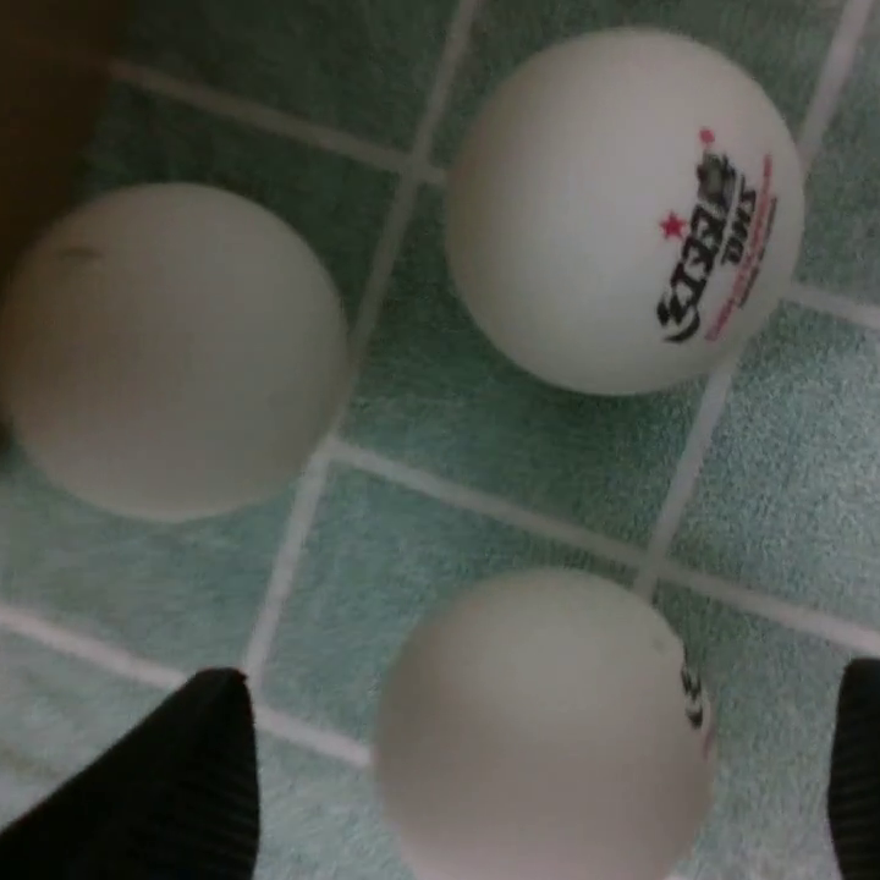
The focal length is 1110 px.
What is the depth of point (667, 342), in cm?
11.4
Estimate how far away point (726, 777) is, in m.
0.150
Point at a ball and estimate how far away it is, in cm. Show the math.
Pixel: (622, 179)
Edges: (446, 211), (802, 211)
Span in pixels = 802 − 446 = 356 px
Physical span ≈ 3.8 cm
Distance = focal length × physical span ÷ span in pixels = 1110 × 3.8 ÷ 356 = 11.8 cm
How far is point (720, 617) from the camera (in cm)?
14.8
